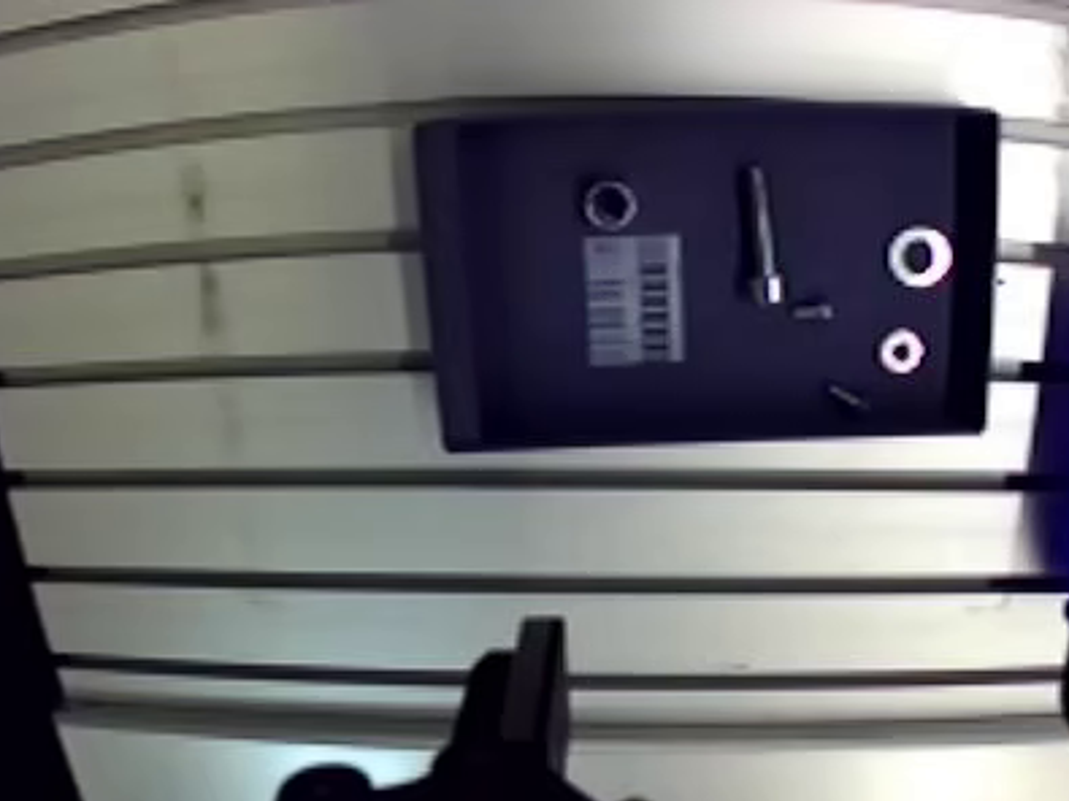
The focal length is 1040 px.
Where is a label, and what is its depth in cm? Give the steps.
Pixel: (629, 263)
Opposite edges: (631, 235), (635, 365)
Apparent size = √((635 - 631)² + (365 - 235)²) = 130 px
Physical size ≈ 5.1 cm
Depth = focal length · physical size / apparent size = 1040 · 5.1 / 130 = 40.8 cm
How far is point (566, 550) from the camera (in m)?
0.443
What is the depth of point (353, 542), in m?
0.441
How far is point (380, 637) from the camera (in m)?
0.461
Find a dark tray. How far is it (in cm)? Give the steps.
Pixel: (610, 345)
Opposite edges: (429, 280), (995, 259)
Apparent size = √((995 - 429)² + (280 - 259)²) = 566 px
Physical size ≈ 20.8 cm
Depth = focal length · physical size / apparent size = 1040 · 20.8 / 566 = 38.2 cm
